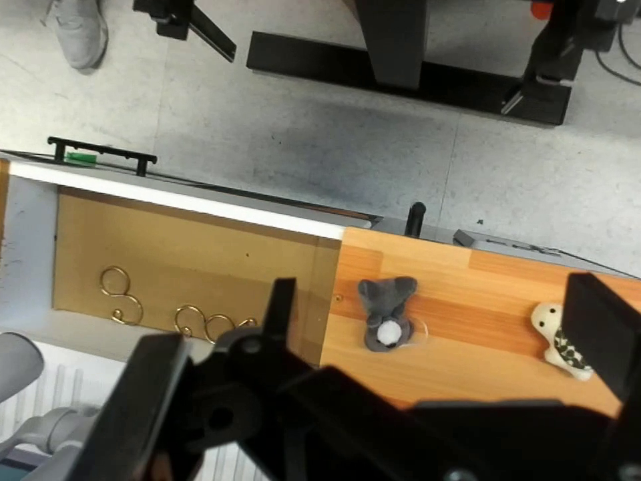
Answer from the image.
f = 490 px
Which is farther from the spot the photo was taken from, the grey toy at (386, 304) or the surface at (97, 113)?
the surface at (97, 113)
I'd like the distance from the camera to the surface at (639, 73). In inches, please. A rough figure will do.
36 in
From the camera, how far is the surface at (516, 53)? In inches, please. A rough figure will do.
36 in
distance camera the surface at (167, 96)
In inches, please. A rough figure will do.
42 in
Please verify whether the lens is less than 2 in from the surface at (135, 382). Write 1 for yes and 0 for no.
0
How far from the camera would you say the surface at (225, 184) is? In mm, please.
1066 mm
